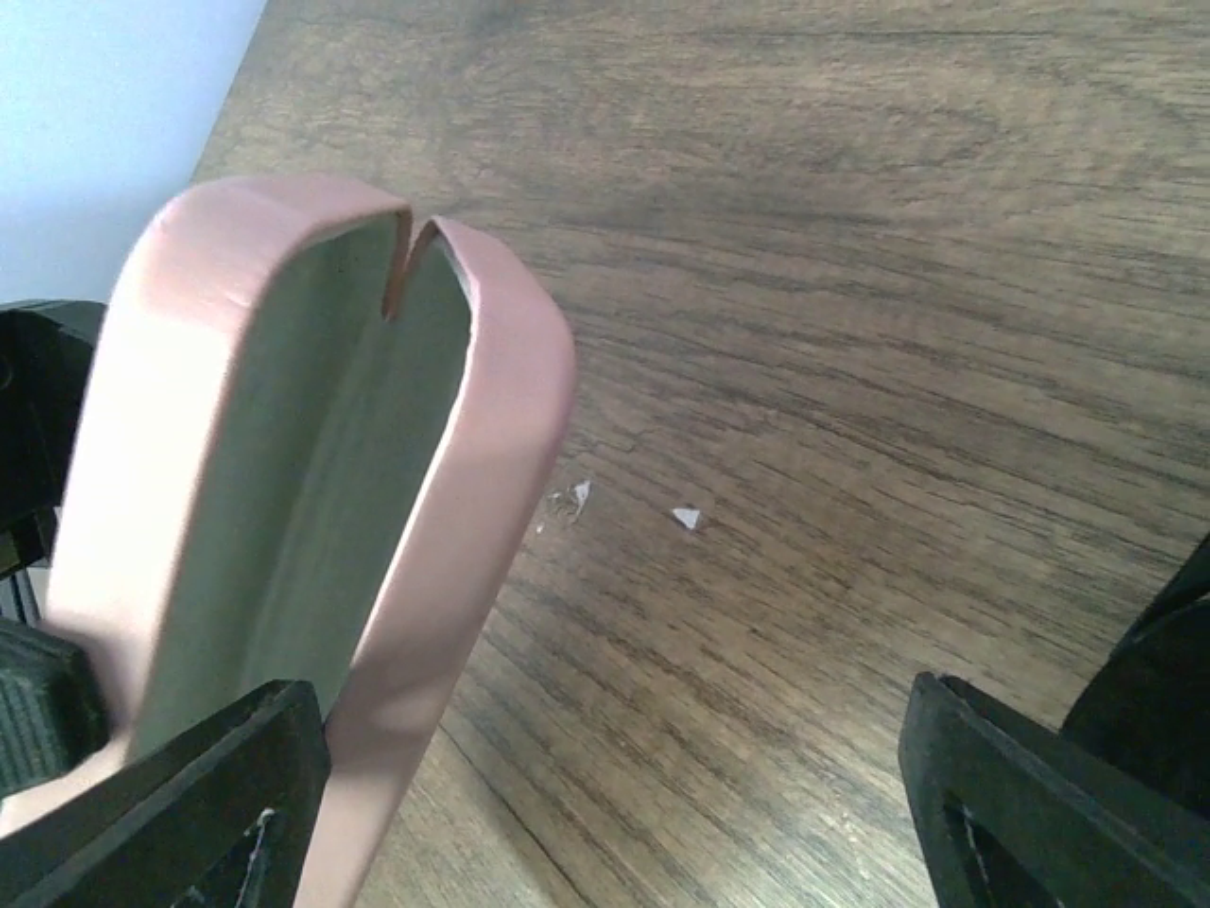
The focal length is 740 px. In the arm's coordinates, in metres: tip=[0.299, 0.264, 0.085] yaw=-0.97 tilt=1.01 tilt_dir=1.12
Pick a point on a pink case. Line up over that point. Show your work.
Pink case: at (288, 511)
Spot straight below the gripper: (838, 733)
Offset right in the image ≈ -0.038 m
Offset up in the image ≈ 0.029 m
Image right, in the arm's axes = (cos(yaw), sin(yaw)) = (cos(-0.97), sin(-0.97)) = (0.565, -0.825)
Image up, in the arm's axes = (-sin(yaw), cos(yaw)) = (0.825, 0.565)
Move = offset right · image right + offset up · image up = -0.038 · (0.565, -0.825) + 0.029 · (0.825, 0.565) = (0.002, 0.048) m
Target = tip + move = (0.299, 0.264) + (0.002, 0.048) = (0.301, 0.312) m
Length of the move = √(0.002² + 0.048²) = 0.048 m
Lined up already (within 0.02 m)? 0.048 ≥ 0.02, so no
